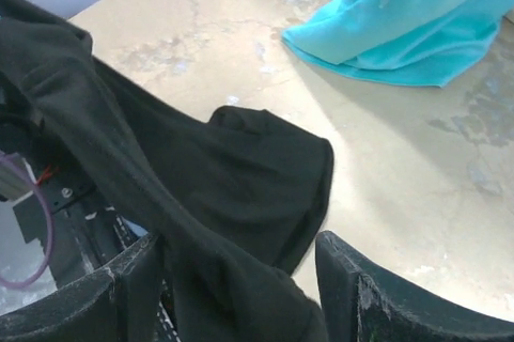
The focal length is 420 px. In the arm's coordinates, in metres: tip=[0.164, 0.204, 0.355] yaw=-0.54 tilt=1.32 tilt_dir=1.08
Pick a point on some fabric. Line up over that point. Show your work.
Fabric: pixel (414, 27)
Where the gripper would land: (301, 335)
Error right in the image ≈ 0.145 m
Error up in the image ≈ 0.295 m
Image right, in the arm's axes = (cos(yaw), sin(yaw)) = (cos(-0.54), sin(-0.54)) = (0.858, -0.514)
Image up, in the arm's axes = (-sin(yaw), cos(yaw)) = (0.514, 0.858)
Move = error right × image right + error up × image up = 0.145 × (0.858, -0.514) + 0.295 × (0.514, 0.858) = (0.276, 0.179) m
Target = tip + move = (0.164, 0.204) + (0.276, 0.179) = (0.440, 0.383) m
Length of the move = √(0.276² + 0.179²) = 0.329 m
Lined up already (within 0.02 m)? 0.329 ≥ 0.02, so no
